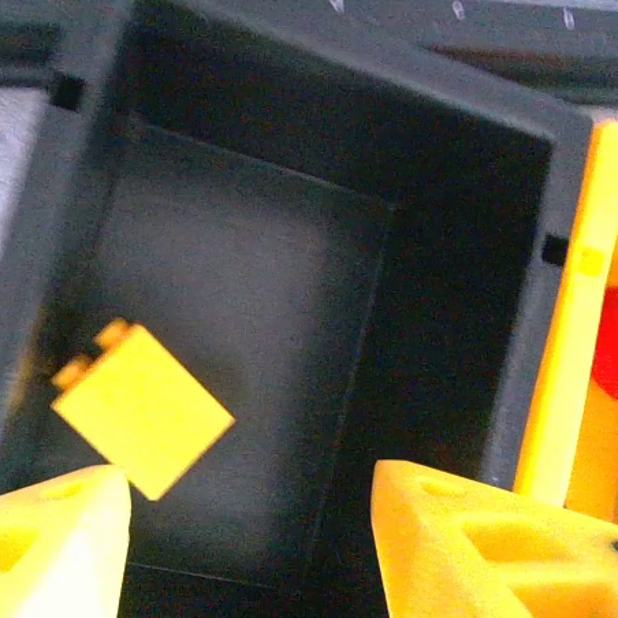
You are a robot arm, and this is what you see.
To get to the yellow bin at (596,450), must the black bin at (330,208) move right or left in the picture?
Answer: Right
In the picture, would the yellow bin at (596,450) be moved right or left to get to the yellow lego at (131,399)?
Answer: Left
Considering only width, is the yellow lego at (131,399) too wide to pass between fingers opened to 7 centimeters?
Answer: Nope
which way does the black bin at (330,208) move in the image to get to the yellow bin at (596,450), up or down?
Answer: Down
